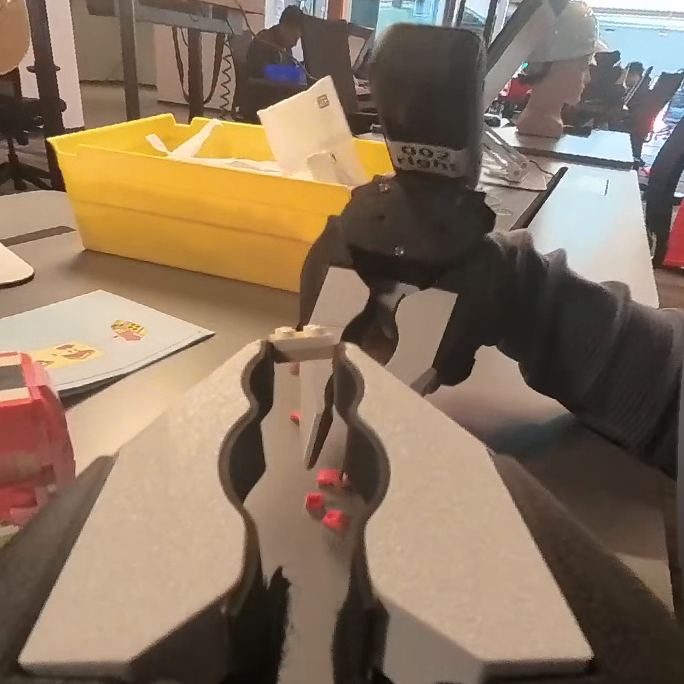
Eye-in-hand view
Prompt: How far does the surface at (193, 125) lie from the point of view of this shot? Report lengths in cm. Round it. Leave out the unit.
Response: 67

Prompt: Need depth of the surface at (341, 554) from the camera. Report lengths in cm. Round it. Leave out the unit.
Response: 23

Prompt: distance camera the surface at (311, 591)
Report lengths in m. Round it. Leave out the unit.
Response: 0.21

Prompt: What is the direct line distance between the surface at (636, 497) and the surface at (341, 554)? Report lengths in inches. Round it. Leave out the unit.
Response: 7

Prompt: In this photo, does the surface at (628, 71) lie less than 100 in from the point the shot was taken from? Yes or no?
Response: No

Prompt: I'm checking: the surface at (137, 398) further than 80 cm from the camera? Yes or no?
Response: No

